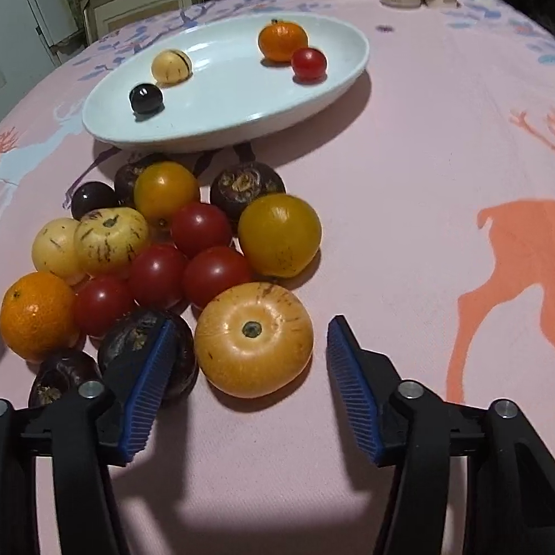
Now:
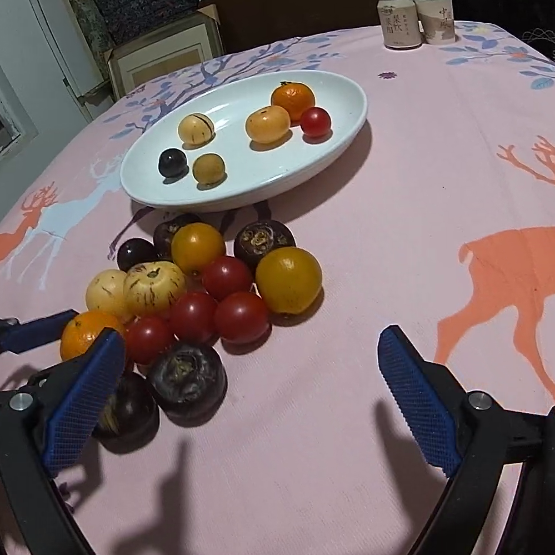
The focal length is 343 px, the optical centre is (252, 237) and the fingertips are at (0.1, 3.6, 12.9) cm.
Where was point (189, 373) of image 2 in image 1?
[144, 345]
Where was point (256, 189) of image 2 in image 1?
[239, 126]
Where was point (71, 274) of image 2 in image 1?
[21, 227]
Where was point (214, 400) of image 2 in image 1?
[185, 384]
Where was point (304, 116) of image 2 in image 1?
[296, 56]
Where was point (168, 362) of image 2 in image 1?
[126, 335]
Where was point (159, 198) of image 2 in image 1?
[125, 135]
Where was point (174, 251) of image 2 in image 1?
[137, 196]
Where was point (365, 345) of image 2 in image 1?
[372, 320]
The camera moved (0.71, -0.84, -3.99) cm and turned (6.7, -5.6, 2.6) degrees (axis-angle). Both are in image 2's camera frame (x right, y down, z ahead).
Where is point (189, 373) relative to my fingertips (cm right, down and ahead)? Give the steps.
Match in image 1: (144, 345)
Lens distortion: too large to triangulate
Depth by eye ≈ 16.4 cm
Right of the camera ≈ -3.3 cm
Down from the camera ≈ 7.0 cm
Offset = (right, down, depth) - fingertips = (-3.3, 7.0, 16.4) - (0.1, 3.6, 12.9) = (-3.4, 3.4, 3.5) cm
Between the fingers? no
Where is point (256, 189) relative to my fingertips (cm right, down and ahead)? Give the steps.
Match in image 1: (239, 126)
Lens distortion: too large to triangulate
Depth by eye ≈ 23.3 cm
Right of the camera = (x - centre x) · depth / focal length = (256 - 252) · 23.3 / 343 = 0.3 cm
Down from the camera = (y - centre y) · depth / focal length = (189 - 237) · 23.3 / 343 = -3.3 cm
Offset = (right, down, depth) - fingertips = (0.3, -3.3, 23.3) - (0.1, 3.6, 12.9) = (0.2, -6.9, 10.4) cm
Between the fingers? no
